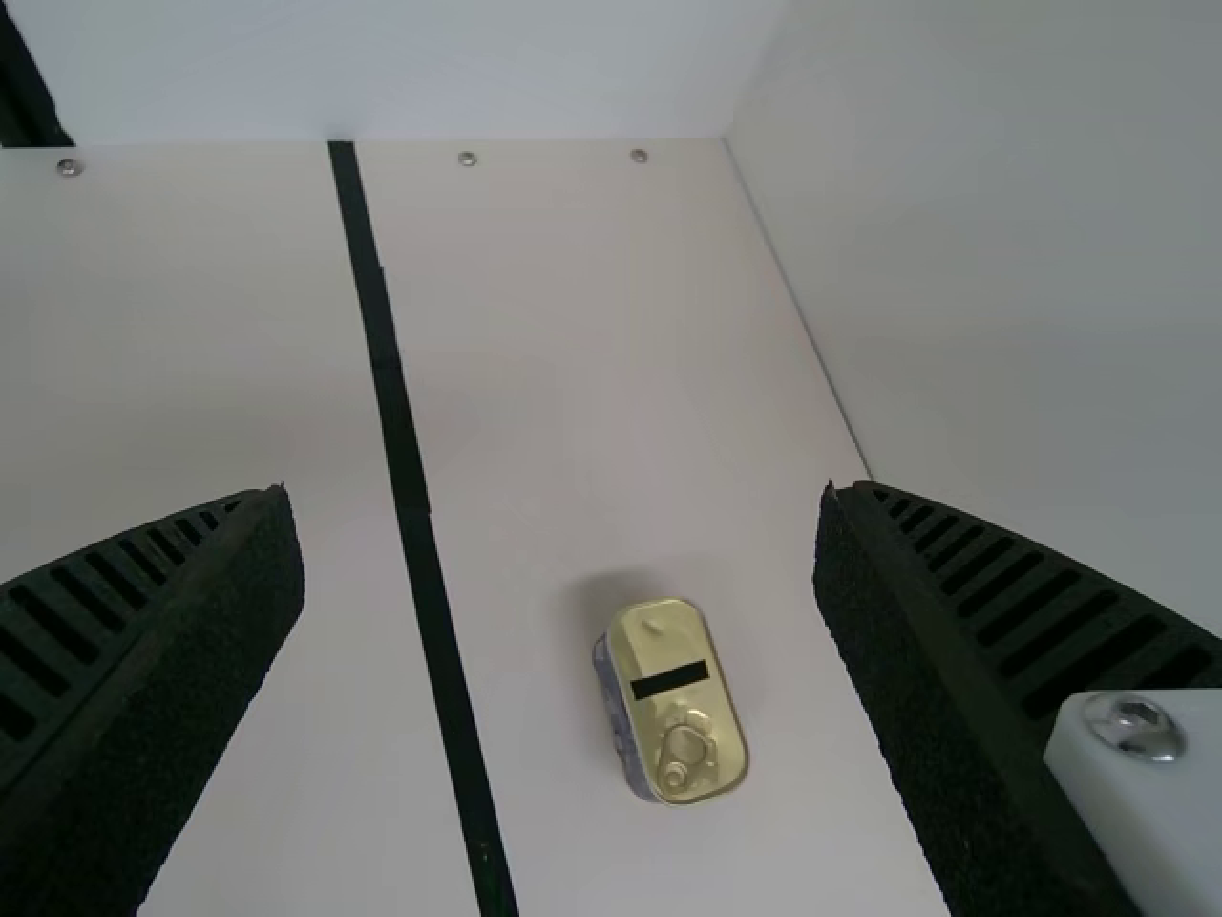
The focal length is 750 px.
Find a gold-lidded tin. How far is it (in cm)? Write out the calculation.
Location: (674, 705)
Edge pixels: (635, 605), (699, 801)
Size in pixels = sqrt((699 - 635)**2 + (801 - 605)**2) = 206 px
Real size ~ 10.0 cm
Distance from the camera = focal length * real size / size in pixels = 750 * 10.0 / 206 = 36.4 cm
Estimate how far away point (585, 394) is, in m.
0.501
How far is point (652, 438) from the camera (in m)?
0.500
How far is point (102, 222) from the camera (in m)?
0.463
